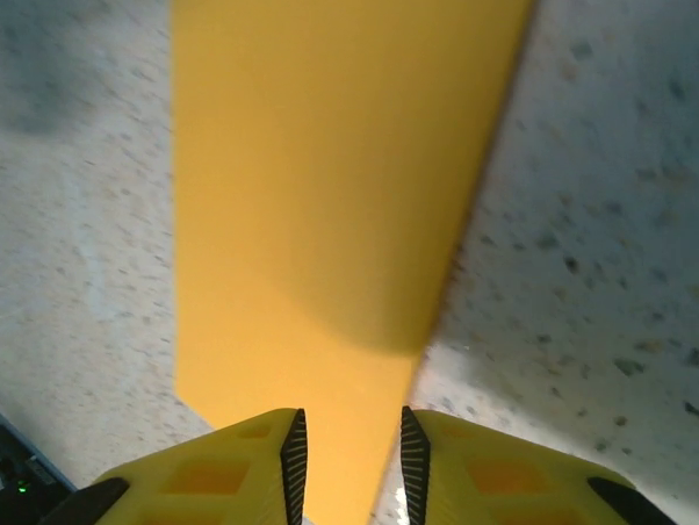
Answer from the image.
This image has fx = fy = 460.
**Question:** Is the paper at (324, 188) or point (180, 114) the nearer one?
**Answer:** paper at (324, 188)

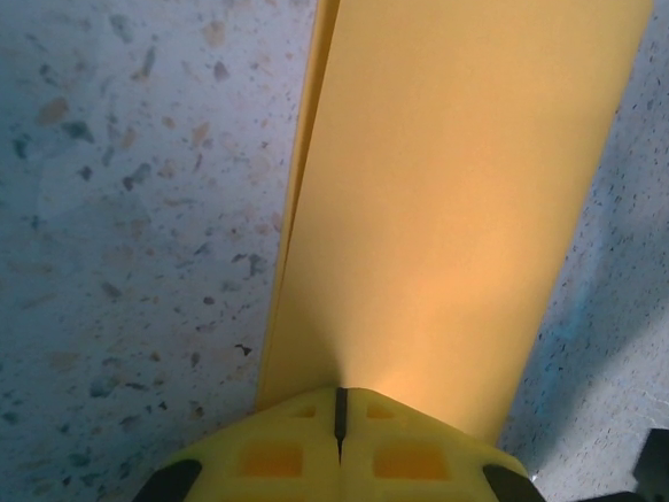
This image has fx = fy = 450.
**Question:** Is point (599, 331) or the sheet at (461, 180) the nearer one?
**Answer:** sheet at (461, 180)

